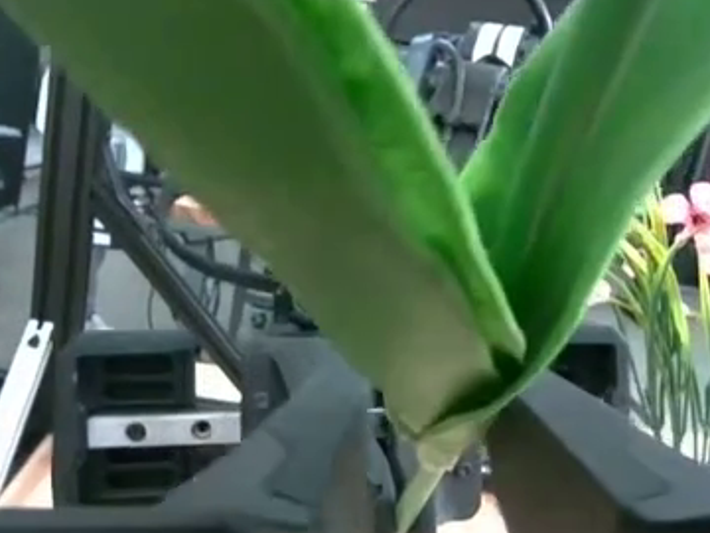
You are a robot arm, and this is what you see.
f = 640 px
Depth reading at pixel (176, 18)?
0.054 m.
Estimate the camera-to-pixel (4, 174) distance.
2.806 m.
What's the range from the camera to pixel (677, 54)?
0.060 m.
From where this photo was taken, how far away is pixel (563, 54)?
0.067 m.
